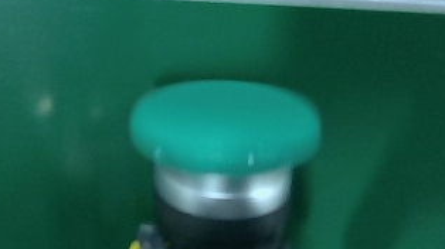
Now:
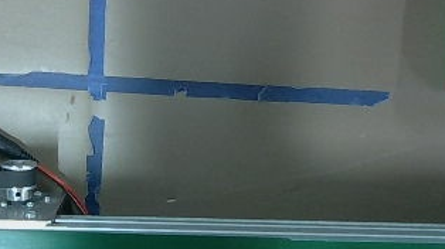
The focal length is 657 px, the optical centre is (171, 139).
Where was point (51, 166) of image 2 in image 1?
out of view
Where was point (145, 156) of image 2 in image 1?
out of view
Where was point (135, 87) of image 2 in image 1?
out of view
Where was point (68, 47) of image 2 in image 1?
out of view
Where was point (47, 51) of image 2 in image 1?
out of view
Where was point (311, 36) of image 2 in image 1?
out of view
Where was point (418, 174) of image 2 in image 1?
out of view
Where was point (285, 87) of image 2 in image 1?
out of view
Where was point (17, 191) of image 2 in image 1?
out of view
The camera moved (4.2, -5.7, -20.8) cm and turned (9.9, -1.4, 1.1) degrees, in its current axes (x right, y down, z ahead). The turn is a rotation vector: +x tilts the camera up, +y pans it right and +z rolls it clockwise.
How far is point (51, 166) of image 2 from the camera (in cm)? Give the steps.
Same point in image 1: out of view, so can't triangulate
Depth by eye ≈ 42.1 cm
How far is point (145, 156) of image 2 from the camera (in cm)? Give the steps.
Same point in image 1: out of view, so can't triangulate
Depth by eye ≈ 42.2 cm
